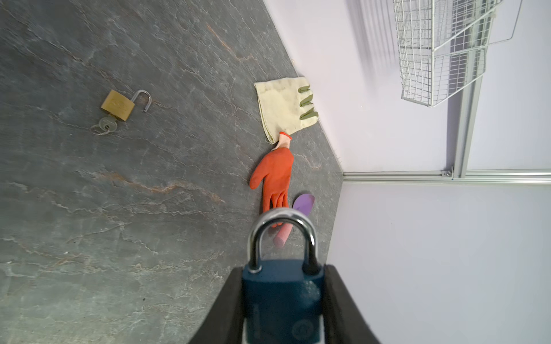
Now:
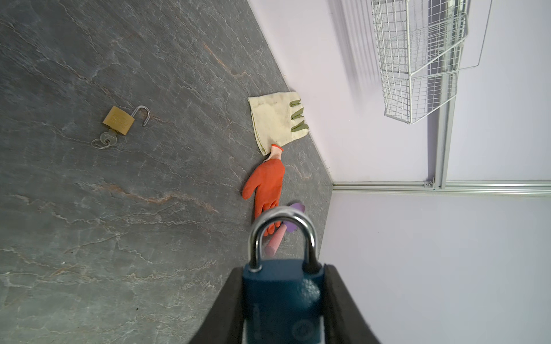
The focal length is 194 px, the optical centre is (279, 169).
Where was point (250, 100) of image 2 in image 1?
[257, 85]
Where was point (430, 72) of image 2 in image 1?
[453, 49]
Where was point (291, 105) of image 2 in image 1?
[300, 91]
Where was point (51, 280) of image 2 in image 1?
[54, 269]
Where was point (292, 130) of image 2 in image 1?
[301, 117]
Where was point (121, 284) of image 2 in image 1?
[126, 275]
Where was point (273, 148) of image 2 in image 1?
[281, 136]
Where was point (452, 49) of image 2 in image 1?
[481, 20]
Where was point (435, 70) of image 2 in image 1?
[460, 46]
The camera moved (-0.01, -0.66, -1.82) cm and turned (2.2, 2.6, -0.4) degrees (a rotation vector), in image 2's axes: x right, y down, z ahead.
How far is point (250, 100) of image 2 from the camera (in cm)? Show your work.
Match in image 1: (257, 85)
Lens distortion: small
Corrected for the turn = (257, 85) rotated by (-2.2, -2.6, 0.4) degrees = (249, 93)
Shift in y = 93 - 100 = -7 px, too small to triangulate
Estimated depth ~ 43.4 cm
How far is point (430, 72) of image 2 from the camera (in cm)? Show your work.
Match in image 1: (453, 49)
Lens distortion: small, but non-square pixels can throw off triangulation
Estimated depth ~ 45.0 cm
